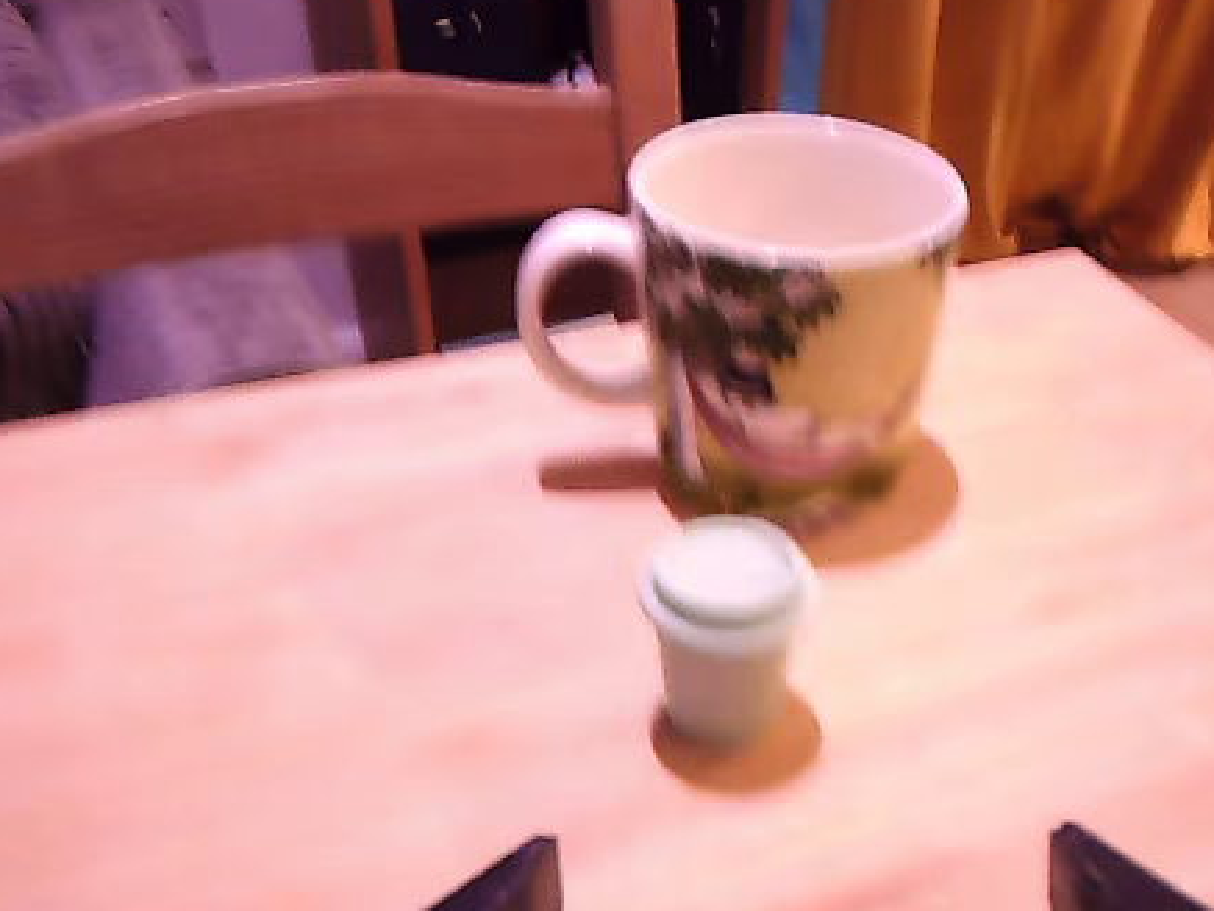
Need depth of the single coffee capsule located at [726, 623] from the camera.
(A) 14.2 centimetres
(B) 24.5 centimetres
B
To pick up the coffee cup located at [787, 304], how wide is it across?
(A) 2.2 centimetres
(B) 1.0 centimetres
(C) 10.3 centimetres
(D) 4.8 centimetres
C
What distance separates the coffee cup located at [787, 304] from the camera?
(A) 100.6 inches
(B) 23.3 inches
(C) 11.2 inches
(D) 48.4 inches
C
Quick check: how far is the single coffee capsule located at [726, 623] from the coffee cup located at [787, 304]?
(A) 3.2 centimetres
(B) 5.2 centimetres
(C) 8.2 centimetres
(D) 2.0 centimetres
C
